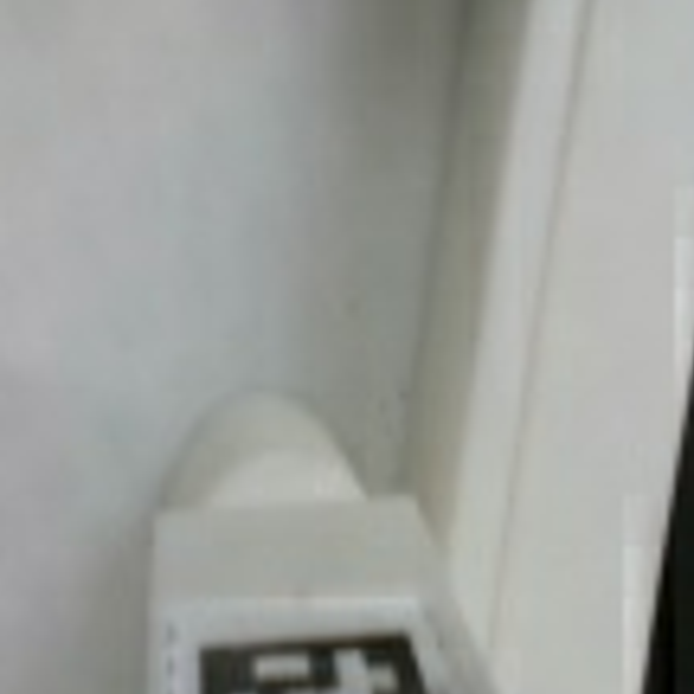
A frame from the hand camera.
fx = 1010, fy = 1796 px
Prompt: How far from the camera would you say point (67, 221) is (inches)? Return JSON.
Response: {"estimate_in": 5.5}

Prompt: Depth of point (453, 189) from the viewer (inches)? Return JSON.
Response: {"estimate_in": 5.7}

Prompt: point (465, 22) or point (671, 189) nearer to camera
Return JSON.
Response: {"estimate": "point (671, 189)"}

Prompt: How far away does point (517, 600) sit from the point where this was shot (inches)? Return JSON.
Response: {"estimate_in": 5.1}

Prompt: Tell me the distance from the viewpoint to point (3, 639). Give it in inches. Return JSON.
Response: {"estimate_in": 5.6}

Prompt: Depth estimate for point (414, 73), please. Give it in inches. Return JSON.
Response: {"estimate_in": 5.8}

